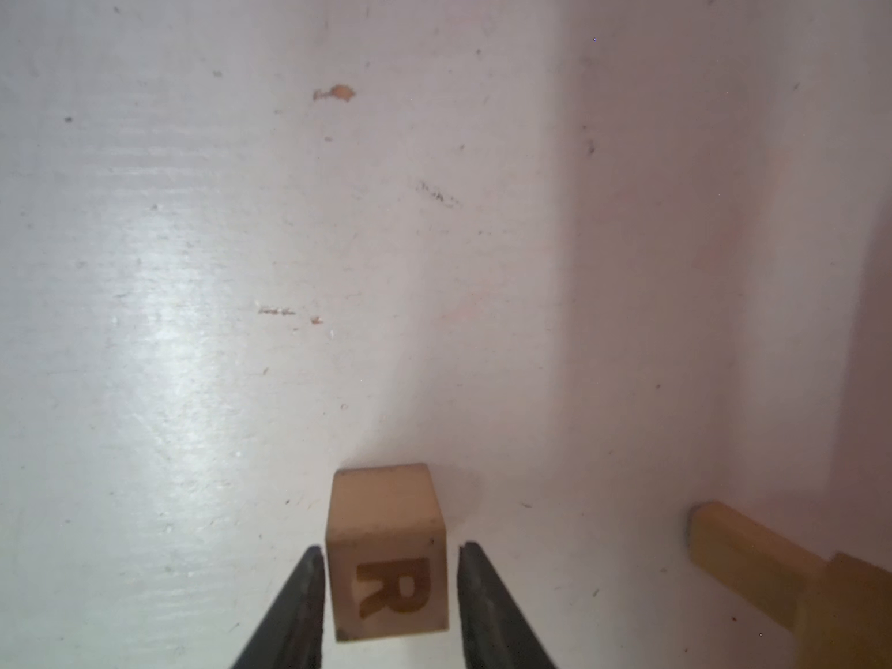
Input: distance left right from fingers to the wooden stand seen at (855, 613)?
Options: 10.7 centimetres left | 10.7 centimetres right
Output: 10.7 centimetres right
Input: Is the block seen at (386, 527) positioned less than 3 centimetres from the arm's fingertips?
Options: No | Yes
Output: Yes
